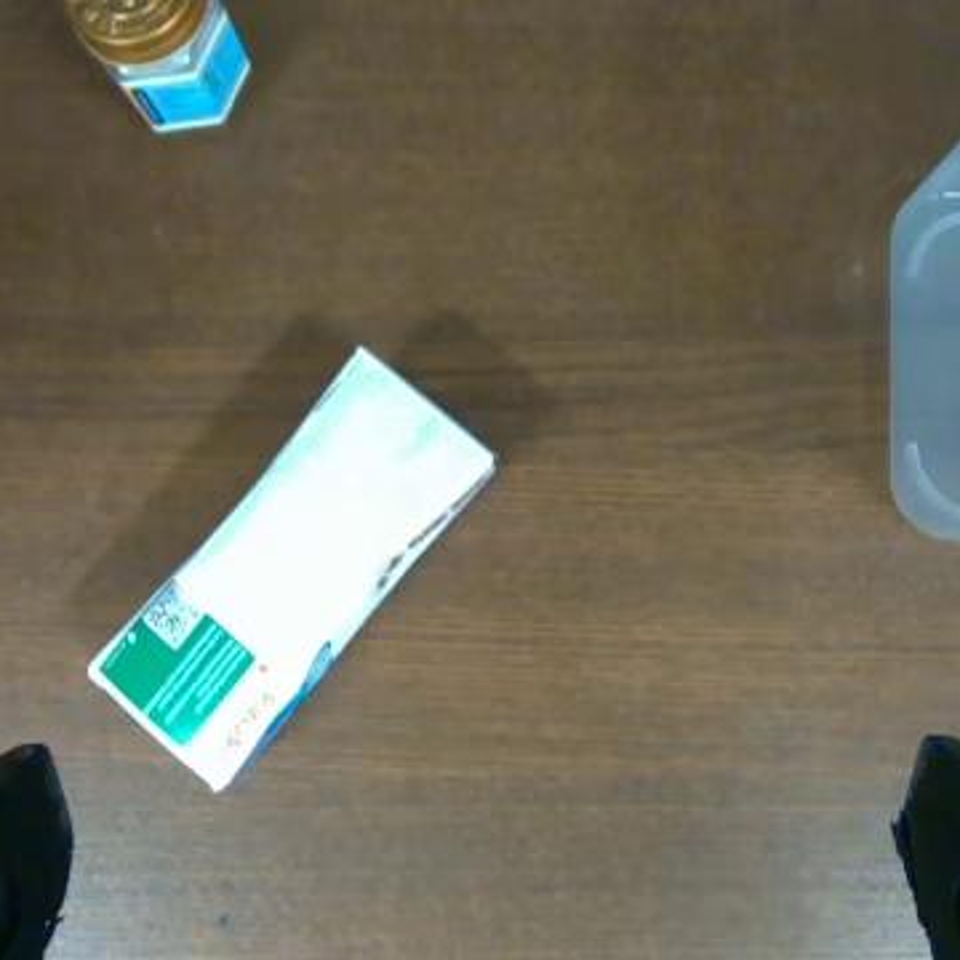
- Is the measured width of the white-and-green box at <228, 649> below 3 cm?
- No.
- Considering only horizontal position, should the small labelled jar be moved right or left to be centred in the frame?
- Right.
- Does the white-and-green box at <228, 649> need to be pushed right or left to be horizontally centred in the photo?
- Right.
- For moving the white-and-green box at <228, 649> to the small labelled jar, state the direction in the image: up or down.
- Up.
